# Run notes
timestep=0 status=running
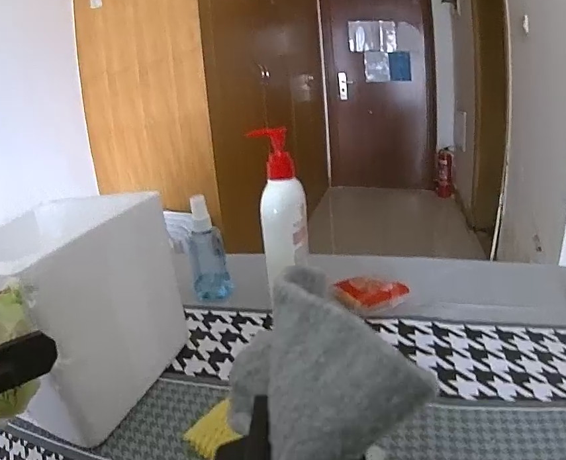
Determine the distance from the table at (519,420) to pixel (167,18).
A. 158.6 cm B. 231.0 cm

A. 158.6 cm

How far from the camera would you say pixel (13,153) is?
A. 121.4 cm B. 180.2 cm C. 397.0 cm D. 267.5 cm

A. 121.4 cm

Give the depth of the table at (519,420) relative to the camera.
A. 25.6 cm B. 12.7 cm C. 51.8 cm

A. 25.6 cm

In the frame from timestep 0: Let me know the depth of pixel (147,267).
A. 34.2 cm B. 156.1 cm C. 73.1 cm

A. 34.2 cm

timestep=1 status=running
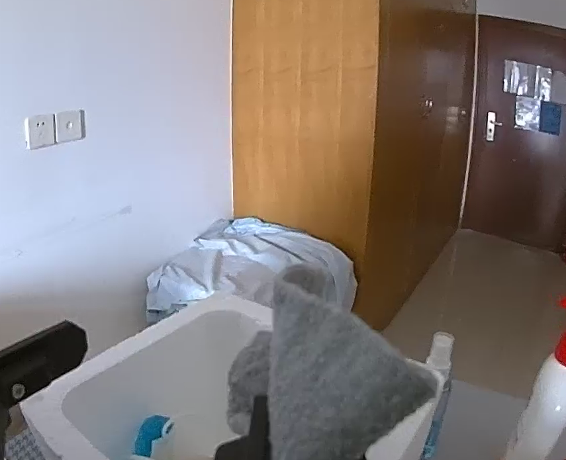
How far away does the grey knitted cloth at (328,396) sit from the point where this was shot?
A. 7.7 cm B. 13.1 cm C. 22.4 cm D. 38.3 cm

A. 7.7 cm

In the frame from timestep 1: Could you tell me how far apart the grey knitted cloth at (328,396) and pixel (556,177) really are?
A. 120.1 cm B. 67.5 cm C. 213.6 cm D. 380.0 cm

D. 380.0 cm

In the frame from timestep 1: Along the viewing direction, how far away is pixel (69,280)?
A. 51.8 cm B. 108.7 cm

B. 108.7 cm

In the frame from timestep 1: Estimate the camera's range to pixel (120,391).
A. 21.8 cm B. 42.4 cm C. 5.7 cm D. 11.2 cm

A. 21.8 cm

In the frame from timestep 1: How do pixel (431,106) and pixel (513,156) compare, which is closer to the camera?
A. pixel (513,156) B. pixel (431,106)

B. pixel (431,106)

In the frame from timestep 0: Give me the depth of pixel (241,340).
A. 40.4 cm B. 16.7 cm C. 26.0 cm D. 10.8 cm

A. 40.4 cm

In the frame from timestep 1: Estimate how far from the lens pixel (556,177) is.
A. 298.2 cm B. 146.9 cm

A. 298.2 cm

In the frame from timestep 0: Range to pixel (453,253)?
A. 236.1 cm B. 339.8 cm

A. 236.1 cm

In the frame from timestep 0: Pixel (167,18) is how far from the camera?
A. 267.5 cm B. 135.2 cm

B. 135.2 cm

